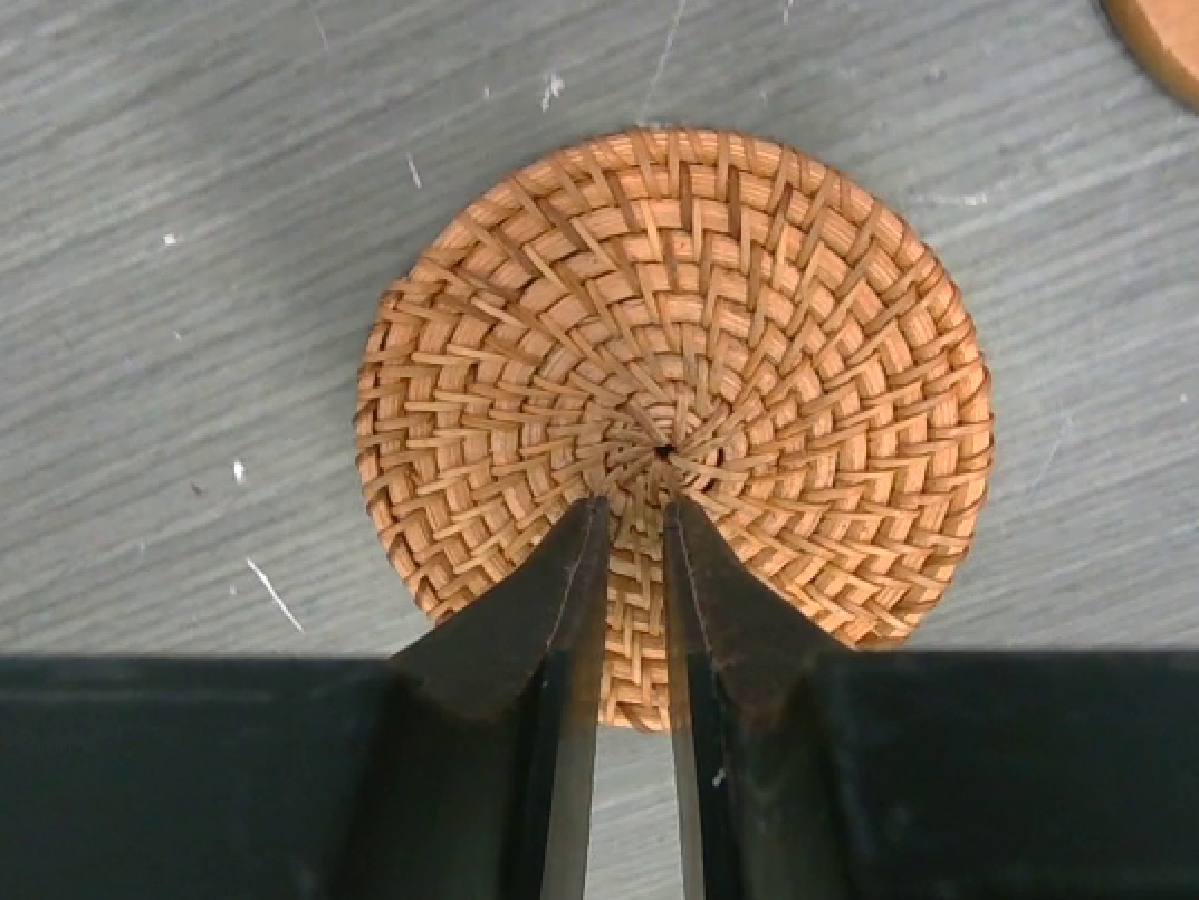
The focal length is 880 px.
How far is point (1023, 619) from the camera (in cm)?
16.1
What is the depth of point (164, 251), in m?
0.145
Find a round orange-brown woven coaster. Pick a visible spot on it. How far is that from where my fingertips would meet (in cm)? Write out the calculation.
Where the fingertips would meet: at (633, 517), depth ≈ 14.9 cm
Round orange-brown woven coaster: at (666, 311), depth ≈ 14.0 cm
Forward = object depth − fingertip depth = 14.0 − 14.9 = -0.9 cm
Right of the fingertips ≈ 0.5 cm
Down from the fingertips ≈ -3.4 cm
Straight-line distance = √(forward² + right² + down²) = √((-0.9)² + 0.5² + (-3.4)²) = 3.6 cm
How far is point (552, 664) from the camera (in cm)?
7.9
